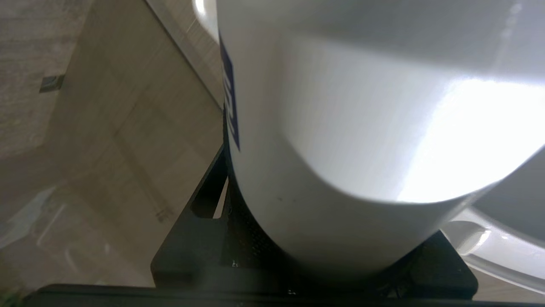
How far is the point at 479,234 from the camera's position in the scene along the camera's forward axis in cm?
24.3

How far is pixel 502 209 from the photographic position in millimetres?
239

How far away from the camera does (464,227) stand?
9.75 inches

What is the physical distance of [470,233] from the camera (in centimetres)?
24.7

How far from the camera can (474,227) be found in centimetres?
24.4

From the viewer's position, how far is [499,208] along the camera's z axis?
0.239 m

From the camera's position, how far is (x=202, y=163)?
2.405 ft
